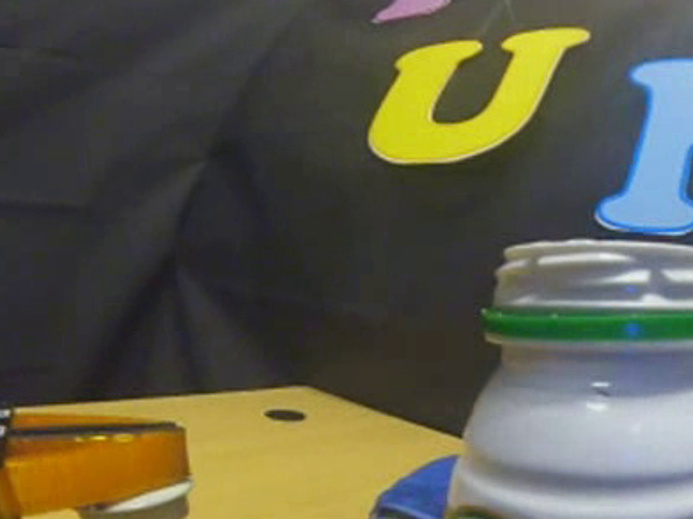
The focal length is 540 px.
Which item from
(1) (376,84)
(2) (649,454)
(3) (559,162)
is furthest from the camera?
(1) (376,84)

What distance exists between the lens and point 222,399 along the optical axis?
811 mm

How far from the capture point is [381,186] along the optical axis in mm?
808

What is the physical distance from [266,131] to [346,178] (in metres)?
0.188

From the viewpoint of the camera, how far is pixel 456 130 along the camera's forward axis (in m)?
0.721

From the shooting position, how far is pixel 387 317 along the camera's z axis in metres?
0.754

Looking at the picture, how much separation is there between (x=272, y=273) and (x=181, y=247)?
198mm

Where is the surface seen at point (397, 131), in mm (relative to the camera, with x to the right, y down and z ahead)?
(60, -225, 804)

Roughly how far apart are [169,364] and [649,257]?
0.965 m

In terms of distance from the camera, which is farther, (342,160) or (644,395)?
(342,160)

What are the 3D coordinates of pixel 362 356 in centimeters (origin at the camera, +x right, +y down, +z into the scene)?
(2.5, 16.1, 78.0)

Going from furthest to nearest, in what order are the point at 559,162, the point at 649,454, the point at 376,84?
the point at 376,84, the point at 559,162, the point at 649,454

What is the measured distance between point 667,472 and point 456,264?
2.037 feet

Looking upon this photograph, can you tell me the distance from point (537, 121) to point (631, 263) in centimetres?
61.2

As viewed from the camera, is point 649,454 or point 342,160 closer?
point 649,454

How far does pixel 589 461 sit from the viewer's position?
6.6 cm

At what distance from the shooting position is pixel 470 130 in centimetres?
70.1

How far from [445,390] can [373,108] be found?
0.523 meters

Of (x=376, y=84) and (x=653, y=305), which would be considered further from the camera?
(x=376, y=84)

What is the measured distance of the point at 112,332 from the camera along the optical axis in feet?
3.187

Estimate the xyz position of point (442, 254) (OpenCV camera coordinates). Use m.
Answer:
(0.124, -0.006, 0.695)

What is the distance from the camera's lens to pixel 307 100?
34.51 inches

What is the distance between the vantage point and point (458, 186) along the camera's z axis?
69.5cm
